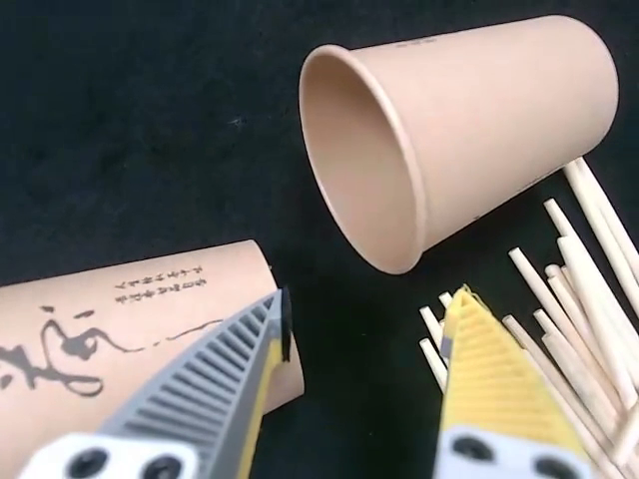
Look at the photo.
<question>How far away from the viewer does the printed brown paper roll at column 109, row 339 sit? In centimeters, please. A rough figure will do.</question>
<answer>About 11 centimeters.</answer>
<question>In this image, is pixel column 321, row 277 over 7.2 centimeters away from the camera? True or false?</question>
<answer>True.</answer>
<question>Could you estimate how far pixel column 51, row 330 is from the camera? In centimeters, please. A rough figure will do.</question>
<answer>Around 10 centimeters.</answer>
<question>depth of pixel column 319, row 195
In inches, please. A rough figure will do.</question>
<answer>7 inches.</answer>
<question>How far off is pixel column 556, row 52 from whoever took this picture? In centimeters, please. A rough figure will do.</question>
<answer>13 centimeters or so.</answer>
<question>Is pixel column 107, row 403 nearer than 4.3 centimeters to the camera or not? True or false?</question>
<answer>False.</answer>
